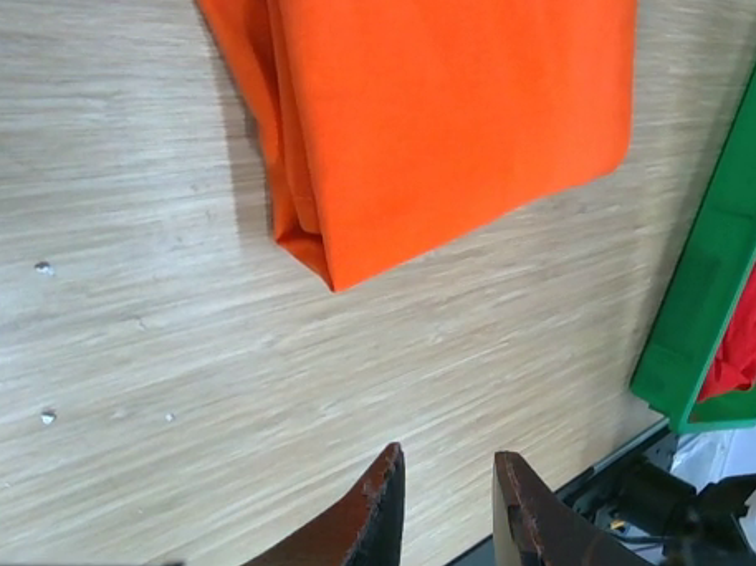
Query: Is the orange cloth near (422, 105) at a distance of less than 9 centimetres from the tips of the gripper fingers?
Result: No.
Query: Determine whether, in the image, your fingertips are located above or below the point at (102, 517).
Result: Above.
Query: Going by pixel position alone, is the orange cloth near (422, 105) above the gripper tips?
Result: Yes.
